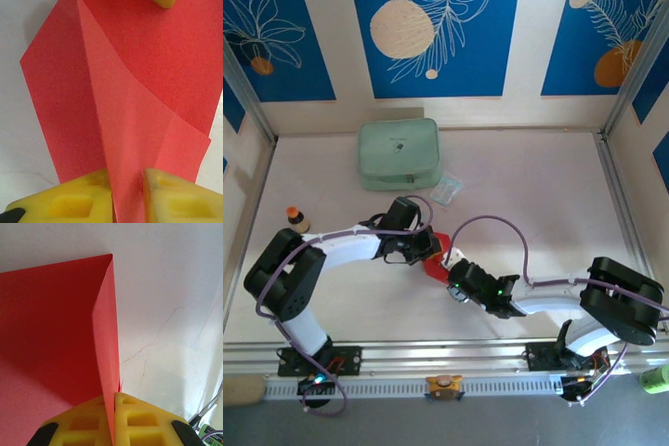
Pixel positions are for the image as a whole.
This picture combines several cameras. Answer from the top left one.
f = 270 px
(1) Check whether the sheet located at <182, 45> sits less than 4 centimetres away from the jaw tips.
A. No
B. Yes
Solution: A
